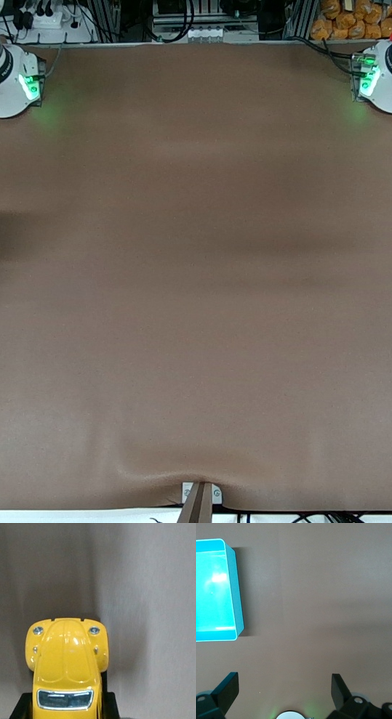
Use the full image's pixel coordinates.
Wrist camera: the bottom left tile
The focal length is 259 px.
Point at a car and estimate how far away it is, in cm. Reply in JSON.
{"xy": [65, 700], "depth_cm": 12.4}
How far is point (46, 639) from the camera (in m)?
0.136
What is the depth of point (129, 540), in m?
0.147
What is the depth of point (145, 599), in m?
0.155
